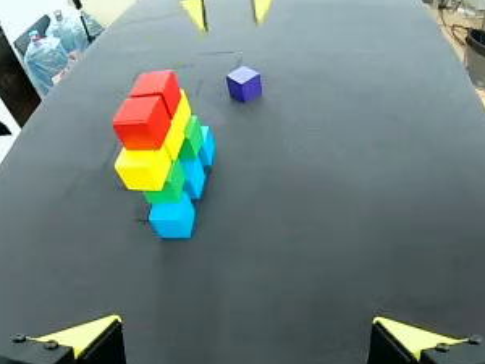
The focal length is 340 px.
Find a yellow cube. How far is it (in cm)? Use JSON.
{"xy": [141, 170], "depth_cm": 24.4}
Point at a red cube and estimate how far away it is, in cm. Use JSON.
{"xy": [141, 118], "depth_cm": 22.8}
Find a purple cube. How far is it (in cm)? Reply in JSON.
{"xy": [241, 81], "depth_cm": 38.6}
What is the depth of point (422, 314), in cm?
23.0
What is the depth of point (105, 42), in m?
0.602
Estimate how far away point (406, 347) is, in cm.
8.5
